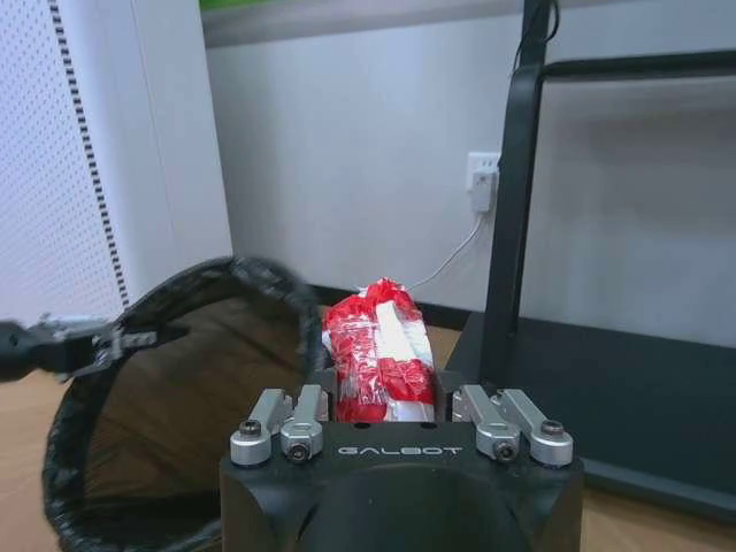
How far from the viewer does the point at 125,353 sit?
0.398 meters

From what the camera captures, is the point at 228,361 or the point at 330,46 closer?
the point at 228,361

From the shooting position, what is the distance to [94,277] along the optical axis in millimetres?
838

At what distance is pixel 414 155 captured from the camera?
1.035 meters

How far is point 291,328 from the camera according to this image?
0.402 m

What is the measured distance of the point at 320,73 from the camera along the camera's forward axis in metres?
1.064

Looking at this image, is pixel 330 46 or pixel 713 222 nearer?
pixel 713 222

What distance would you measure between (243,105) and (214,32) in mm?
187

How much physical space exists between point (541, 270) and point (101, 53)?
91.9cm

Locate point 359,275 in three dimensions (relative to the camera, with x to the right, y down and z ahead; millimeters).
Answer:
(-8, -11, 1217)

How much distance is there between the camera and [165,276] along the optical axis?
0.875 m

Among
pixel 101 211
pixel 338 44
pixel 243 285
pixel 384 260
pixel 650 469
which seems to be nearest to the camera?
pixel 243 285

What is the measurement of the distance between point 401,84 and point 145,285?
0.678 m

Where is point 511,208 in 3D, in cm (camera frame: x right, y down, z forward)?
(23.1, -11.0, 69.8)

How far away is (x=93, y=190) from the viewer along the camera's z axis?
0.756 meters

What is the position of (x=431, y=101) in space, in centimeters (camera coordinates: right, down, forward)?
(15.1, -38.5, 97.5)

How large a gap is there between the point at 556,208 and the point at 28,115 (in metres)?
0.997

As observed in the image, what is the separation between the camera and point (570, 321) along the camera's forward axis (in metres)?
1.001

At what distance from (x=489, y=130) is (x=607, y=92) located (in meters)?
0.223

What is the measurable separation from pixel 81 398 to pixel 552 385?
2.264 feet

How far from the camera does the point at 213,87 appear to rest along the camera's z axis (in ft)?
3.945

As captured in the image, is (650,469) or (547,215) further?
(547,215)

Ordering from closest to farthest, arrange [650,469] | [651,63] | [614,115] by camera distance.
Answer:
[651,63] < [650,469] < [614,115]
